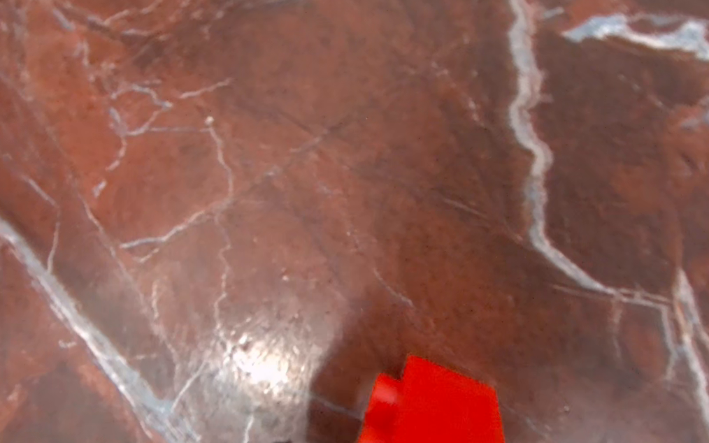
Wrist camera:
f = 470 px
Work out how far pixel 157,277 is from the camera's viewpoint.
Roughly 107 mm.

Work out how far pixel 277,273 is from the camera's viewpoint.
Roughly 101 mm.

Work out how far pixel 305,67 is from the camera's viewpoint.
Roughly 92 mm.

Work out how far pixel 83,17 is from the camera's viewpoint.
Roughly 99 mm.

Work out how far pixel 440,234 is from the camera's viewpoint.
Roughly 93 mm.

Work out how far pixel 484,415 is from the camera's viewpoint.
Roughly 87 mm.

